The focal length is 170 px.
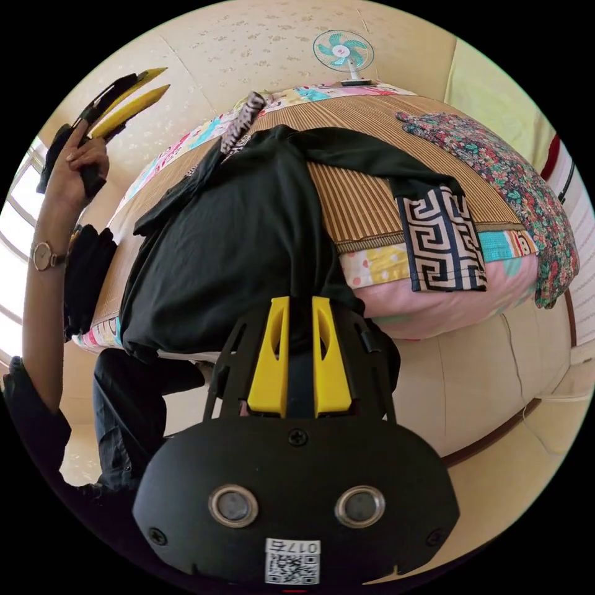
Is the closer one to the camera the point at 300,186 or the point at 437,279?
the point at 437,279

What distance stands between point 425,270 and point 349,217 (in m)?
0.122

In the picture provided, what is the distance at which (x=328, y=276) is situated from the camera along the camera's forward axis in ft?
0.636

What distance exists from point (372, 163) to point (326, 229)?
181 mm

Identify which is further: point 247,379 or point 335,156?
point 335,156

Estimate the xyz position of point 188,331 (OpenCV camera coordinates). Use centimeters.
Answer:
(-15.4, 4.1, 21.6)

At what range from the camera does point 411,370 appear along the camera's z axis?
0.740 meters

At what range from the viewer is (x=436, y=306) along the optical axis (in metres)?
0.195

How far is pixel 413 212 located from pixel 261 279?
8.90 inches

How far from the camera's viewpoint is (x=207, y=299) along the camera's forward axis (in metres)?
0.222

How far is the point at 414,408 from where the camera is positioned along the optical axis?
0.671 m

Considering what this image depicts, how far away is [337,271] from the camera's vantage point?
0.639 ft

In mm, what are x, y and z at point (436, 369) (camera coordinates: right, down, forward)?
(718, 349, 702)

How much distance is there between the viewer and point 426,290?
0.170 meters

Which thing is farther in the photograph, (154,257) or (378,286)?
(154,257)

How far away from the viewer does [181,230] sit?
294 millimetres

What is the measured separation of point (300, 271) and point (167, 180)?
2.897 feet

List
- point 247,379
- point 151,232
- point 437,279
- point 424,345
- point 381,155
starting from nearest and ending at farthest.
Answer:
1. point 247,379
2. point 437,279
3. point 381,155
4. point 151,232
5. point 424,345

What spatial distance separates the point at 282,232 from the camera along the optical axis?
0.222 m

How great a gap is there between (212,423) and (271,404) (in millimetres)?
23

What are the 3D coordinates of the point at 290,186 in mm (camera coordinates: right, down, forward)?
(-12, -183, 240)

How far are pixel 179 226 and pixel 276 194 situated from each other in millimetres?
228

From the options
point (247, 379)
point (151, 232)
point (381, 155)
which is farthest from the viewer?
point (151, 232)
